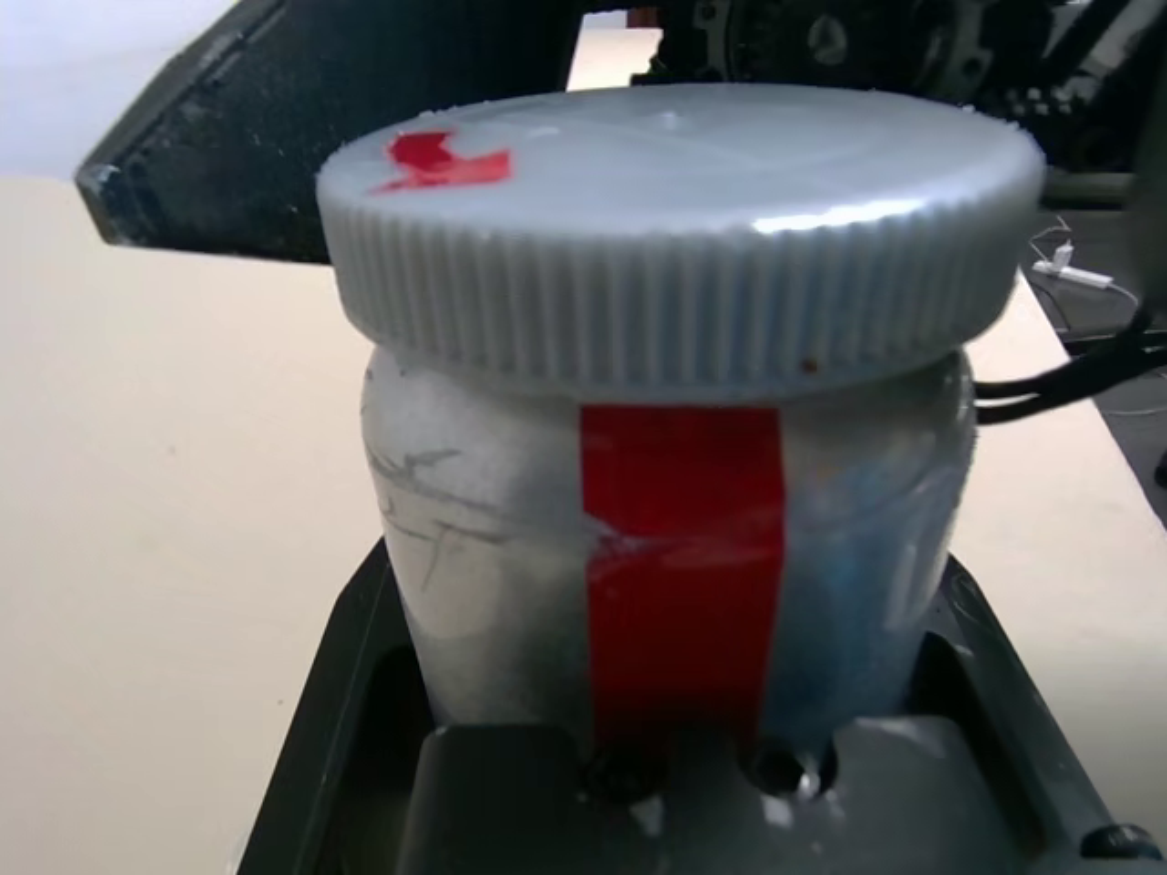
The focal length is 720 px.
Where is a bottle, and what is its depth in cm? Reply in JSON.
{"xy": [681, 567], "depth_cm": 6.0}
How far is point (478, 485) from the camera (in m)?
0.061
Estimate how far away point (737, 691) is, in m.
0.066
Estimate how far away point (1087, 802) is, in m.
0.062
